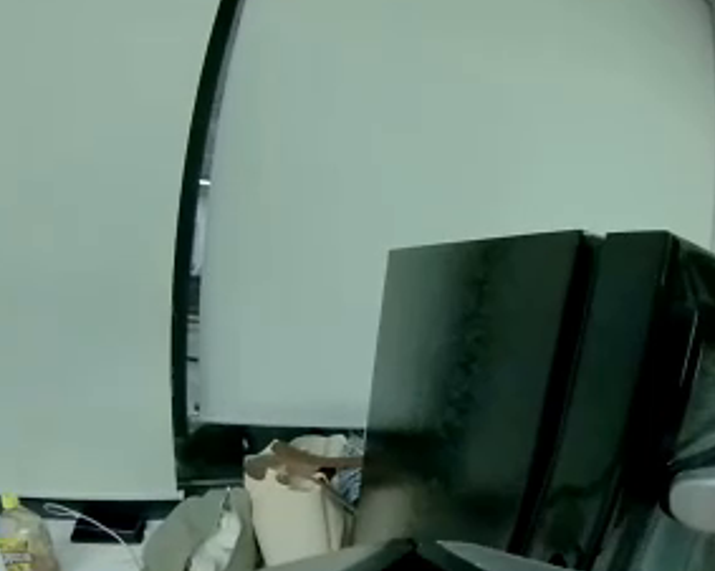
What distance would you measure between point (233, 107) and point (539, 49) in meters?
0.784

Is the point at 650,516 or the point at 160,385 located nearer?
the point at 650,516

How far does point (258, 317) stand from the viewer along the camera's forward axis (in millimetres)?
783

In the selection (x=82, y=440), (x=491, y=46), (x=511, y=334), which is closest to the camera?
(x=511, y=334)

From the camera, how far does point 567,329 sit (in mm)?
165

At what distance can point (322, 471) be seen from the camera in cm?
69.3

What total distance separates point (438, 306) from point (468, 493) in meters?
0.147

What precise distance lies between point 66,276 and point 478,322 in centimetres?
72.2

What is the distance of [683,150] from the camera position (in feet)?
3.618

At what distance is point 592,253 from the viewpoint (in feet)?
0.531

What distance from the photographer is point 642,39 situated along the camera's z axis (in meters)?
1.007

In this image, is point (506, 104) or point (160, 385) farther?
point (506, 104)

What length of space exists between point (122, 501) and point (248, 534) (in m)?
0.308

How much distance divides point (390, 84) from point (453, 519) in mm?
843

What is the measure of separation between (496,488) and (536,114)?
3.295 feet

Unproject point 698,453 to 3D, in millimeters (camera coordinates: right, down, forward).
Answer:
(151, 70, 118)

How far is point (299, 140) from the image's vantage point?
0.776 meters

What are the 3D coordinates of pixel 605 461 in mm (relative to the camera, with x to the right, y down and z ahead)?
(103, 71, 127)

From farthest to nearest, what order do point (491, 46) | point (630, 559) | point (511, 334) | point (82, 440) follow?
point (491, 46) → point (82, 440) → point (511, 334) → point (630, 559)

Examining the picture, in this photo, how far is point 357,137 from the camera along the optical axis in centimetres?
80.5

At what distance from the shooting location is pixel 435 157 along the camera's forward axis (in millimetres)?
854

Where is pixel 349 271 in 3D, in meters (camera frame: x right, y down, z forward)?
(-0.017, -0.030, 0.824)

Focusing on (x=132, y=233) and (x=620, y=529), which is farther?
(x=132, y=233)
